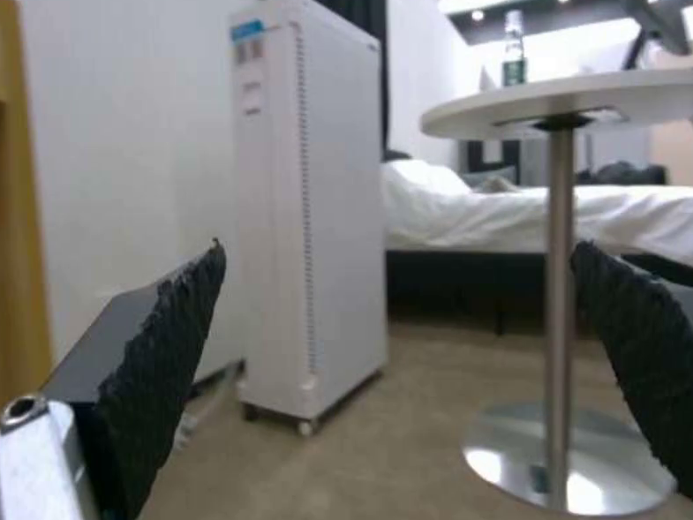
1. Give me the range from the camera to pixel 620,248.
6 feet or so.
2. Of the two, pixel 298,471 and pixel 451,224, which one is farther back?
I'd go with pixel 451,224.
3. Which one's nearer, pixel 142,33 or pixel 264,463?
Pixel 264,463 is nearer the lens.
4. How far is pixel 264,463 located from pixel 620,248?
Looks like 5 feet.
